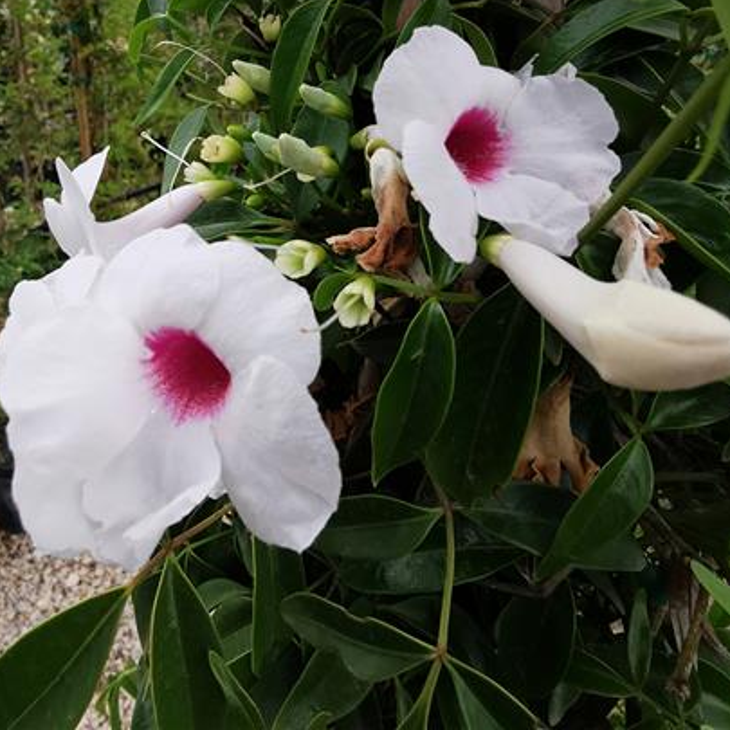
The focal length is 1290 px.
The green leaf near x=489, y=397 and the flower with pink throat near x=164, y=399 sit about 8.2 centimetres from each other.
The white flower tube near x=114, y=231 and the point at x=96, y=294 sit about 4.7 centimetres from each other.
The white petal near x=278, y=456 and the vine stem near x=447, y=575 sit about 8.4 centimetres from each other.
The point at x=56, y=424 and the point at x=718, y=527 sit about 18.8 centimetres from each other.
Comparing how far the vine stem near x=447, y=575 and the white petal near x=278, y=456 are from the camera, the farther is the vine stem.
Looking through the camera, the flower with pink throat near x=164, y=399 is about 28.6 centimetres away.
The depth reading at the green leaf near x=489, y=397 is 31.7 centimetres.
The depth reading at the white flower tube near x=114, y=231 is 33.2 centimetres.
